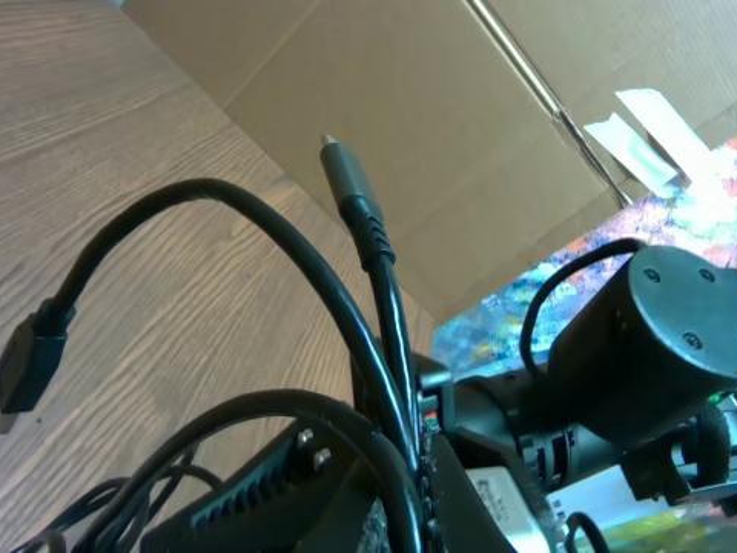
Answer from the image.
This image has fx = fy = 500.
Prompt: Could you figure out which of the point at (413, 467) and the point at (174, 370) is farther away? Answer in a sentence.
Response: When the point at (413, 467) and the point at (174, 370) are compared by camera distance, the farther is the point at (174, 370).

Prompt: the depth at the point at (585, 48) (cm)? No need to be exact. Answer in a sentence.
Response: The camera's distance to the point at (585, 48) comes out to 74 centimetres.

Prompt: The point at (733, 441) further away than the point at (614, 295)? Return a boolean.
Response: True

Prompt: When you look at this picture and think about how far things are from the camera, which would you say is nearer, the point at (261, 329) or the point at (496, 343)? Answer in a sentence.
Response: Of the point at (261, 329) and the point at (496, 343), the lower depth value goes to the point at (261, 329).

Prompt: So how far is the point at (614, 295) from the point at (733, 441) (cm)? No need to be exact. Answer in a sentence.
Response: The distance separating the point at (614, 295) and the point at (733, 441) is roughly 12 centimetres.

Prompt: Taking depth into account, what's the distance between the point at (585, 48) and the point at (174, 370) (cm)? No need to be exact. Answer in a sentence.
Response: The estimated distance from the point at (174, 370) to the point at (585, 48) is 73 centimetres.

